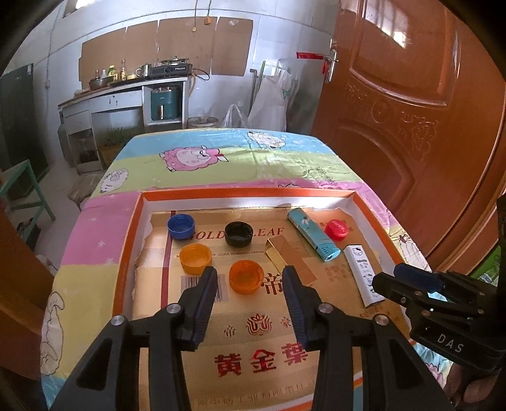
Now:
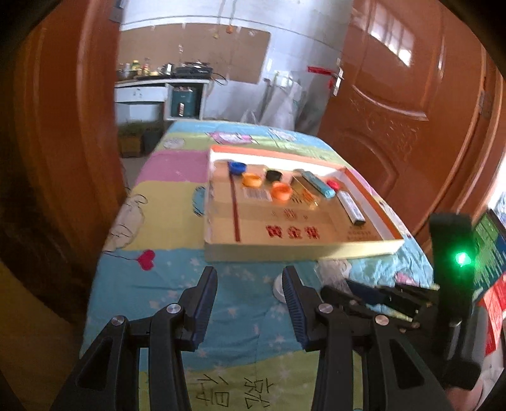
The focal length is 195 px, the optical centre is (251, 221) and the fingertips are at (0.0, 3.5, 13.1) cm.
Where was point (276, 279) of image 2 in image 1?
out of view
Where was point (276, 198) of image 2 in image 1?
[236, 292]
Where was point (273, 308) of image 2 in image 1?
out of view
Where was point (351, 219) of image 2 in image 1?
[363, 300]
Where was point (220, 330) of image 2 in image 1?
out of view
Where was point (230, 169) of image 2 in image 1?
[169, 232]
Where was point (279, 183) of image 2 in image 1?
[244, 257]
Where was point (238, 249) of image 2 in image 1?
out of view
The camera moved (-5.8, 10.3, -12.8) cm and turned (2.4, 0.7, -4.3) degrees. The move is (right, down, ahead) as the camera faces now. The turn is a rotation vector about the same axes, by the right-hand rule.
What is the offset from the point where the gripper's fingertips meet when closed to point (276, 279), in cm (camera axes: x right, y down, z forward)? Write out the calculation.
Same point in image 1: out of view, so can't triangulate
Estimated depth ≈ 18.4 cm
Right of the camera ≈ 2.5 cm
Down from the camera ≈ 5.7 cm
Offset = (right, down, depth) − fingertips = (2.5, 5.7, 18.4) − (0.0, 3.5, 13.1) = (2.5, 2.2, 5.3) cm
Between the fingers? no
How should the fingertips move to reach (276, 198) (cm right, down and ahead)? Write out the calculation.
Same point in image 1: (236, 292)
Lens distortion: small
With the camera's turn undone = (236, 292) rotated by (-2.4, -0.7, 4.3) degrees = (228, 300)
Shift in y = 300 − 198 = 102 px
Pixels from centre = 300 − 221 = 79 px
Depth = (focal length × move down − pixels from centre × move ahead) ÷ shift = (195 × 10.3 − 79 × (-12.8)) ÷ 102 = (2008.5 − (-1011.2)) ÷ 102 = 3019.7 ÷ 102 = 29.6 cm
Right of the camera = (x − centre x) × depth ÷ focal length = (276 − 251) × 29.6 ÷ 195 = 3.8 cm
Down from the camera = (y − centre y) × depth ÷ focal length = (198 − 221) × 29.6 ÷ 195 = -3.5 cm
Offset = (right, down, depth) − fingertips = (3.8, -3.5, 29.6) − (0.0, 3.5, 13.1) = (3.8, -7.0, 16.5) cm
Between the fingers? no
